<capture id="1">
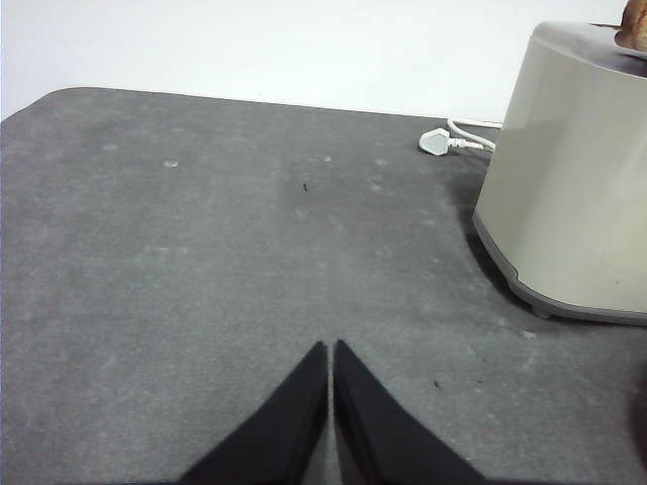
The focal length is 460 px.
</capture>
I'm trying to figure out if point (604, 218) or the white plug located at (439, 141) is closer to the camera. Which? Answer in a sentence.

Measured from the camera, the closer of point (604, 218) and the white plug located at (439, 141) is point (604, 218).

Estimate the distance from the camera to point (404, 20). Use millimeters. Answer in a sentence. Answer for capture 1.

The depth at point (404, 20) is 662 mm.

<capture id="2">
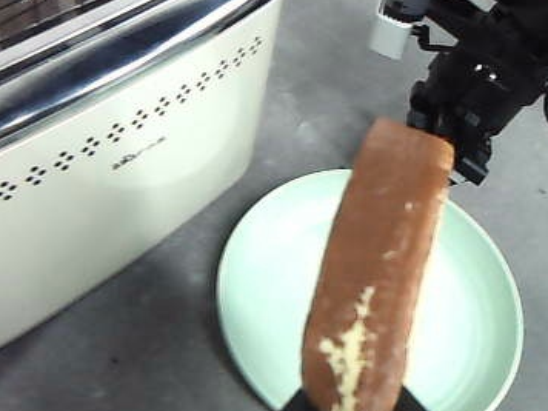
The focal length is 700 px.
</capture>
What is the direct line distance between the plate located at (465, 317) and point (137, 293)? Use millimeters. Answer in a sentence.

The plate located at (465, 317) and point (137, 293) sit about 220 mm from each other.

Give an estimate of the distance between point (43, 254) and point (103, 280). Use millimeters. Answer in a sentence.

Measured point to point, point (43, 254) and point (103, 280) are 77 mm apart.

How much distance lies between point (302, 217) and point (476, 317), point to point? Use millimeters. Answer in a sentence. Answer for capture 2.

The 3D distance between point (302, 217) and point (476, 317) comes to 142 mm.

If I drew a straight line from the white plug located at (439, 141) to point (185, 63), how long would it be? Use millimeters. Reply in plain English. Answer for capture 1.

Straight-line distance, the white plug located at (439, 141) to point (185, 63): 379 mm.

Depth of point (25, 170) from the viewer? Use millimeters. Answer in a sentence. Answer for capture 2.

Measured from the camera, point (25, 170) is 304 mm away.

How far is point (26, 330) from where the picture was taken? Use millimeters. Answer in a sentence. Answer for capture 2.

Point (26, 330) sits 408 mm from the camera.

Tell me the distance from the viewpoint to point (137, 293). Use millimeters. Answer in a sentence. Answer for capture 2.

The z-distance from the camera to point (137, 293) is 452 mm.

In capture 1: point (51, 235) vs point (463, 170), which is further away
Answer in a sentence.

Of the two, point (51, 235) and point (463, 170), the farther is point (463, 170).

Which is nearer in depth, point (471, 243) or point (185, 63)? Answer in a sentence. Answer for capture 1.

Of point (471, 243) and point (185, 63), the shallower in depth is point (471, 243).

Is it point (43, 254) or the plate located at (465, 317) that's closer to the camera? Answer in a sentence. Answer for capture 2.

Of point (43, 254) and the plate located at (465, 317), the shallower in depth is point (43, 254).

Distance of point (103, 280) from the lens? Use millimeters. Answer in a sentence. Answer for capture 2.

Point (103, 280) lies at roughly 433 mm from the camera.

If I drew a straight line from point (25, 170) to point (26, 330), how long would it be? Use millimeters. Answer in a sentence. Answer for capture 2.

Point (25, 170) and point (26, 330) are 138 mm apart.

